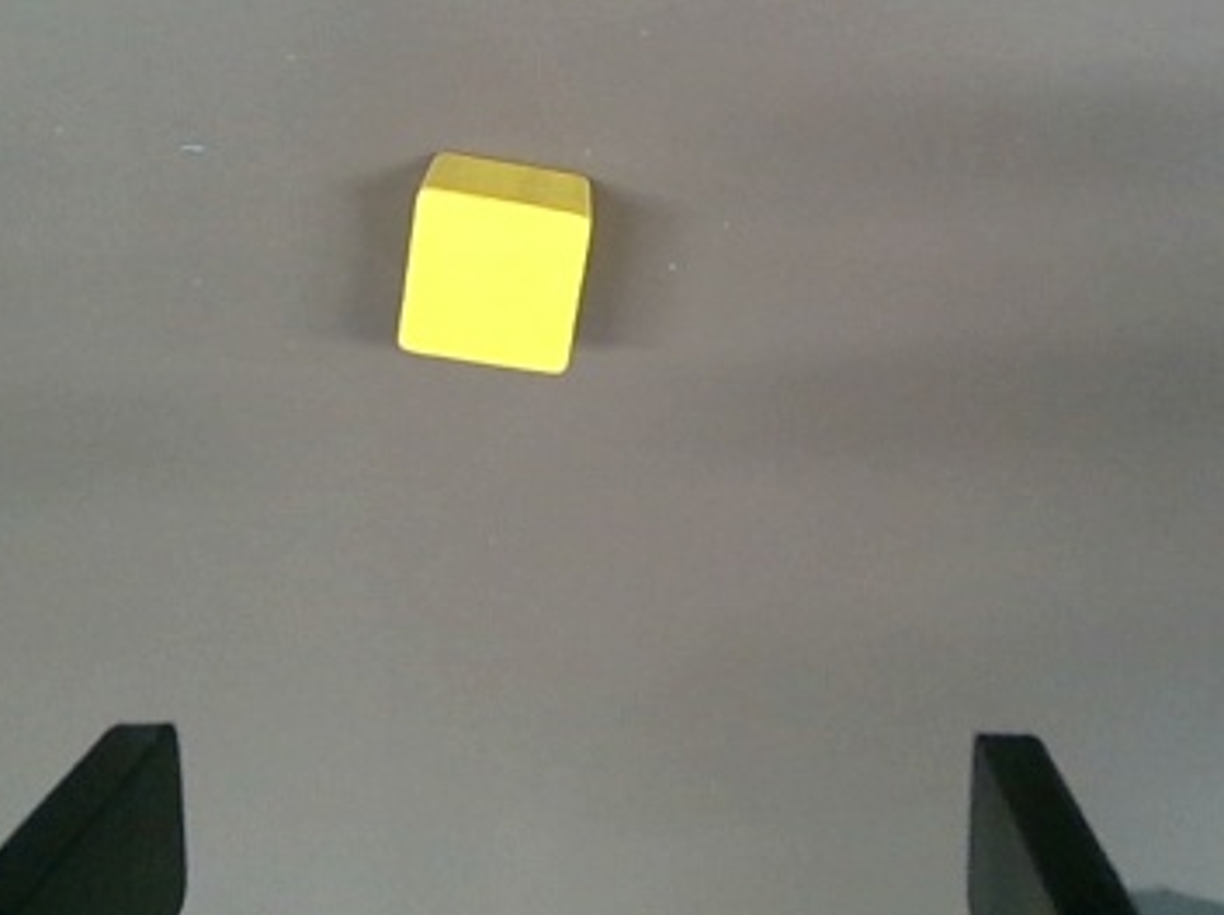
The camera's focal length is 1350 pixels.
[request] How far does the camera sit from the small bright yellow block? Tell me briefly.
[reply] Roughly 37.6cm from the viewpoint.
[request] Does the width of the small bright yellow block exceed 12cm? (Y/N)
[reply] N
